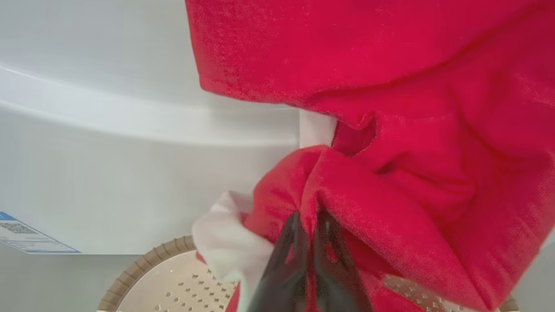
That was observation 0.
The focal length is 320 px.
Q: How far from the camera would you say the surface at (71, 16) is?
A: 14.6 cm.
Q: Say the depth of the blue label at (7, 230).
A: 32.3 cm.
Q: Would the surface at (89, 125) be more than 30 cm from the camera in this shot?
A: No.
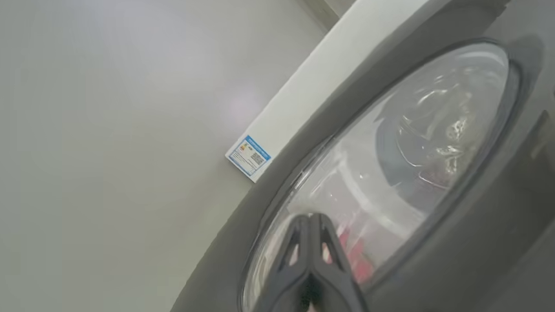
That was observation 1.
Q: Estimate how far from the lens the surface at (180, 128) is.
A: 82.8 cm.
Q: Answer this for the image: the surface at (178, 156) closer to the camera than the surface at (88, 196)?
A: No.
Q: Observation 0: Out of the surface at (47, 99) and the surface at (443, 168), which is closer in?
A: The surface at (443, 168).
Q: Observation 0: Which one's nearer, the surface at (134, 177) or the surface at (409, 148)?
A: The surface at (409, 148).
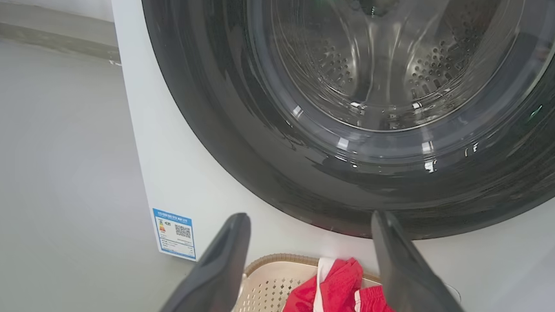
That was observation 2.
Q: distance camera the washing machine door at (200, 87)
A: 36.6 cm.
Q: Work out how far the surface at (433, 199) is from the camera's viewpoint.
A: 35.7 cm.
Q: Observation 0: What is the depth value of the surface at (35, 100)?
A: 18.2 cm.
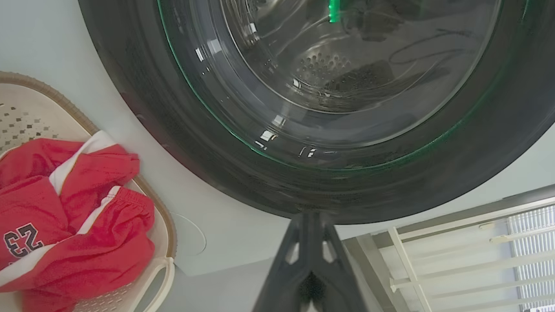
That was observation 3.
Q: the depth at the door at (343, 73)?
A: 39.1 cm.
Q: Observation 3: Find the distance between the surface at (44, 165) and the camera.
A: 39.3 cm.
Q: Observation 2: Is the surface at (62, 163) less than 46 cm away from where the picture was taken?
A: No.
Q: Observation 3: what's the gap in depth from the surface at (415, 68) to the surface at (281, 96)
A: 6.2 cm.
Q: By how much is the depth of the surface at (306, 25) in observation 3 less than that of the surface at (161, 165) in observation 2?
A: 12.0 cm.
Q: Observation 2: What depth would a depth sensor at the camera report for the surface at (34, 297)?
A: 55.5 cm.
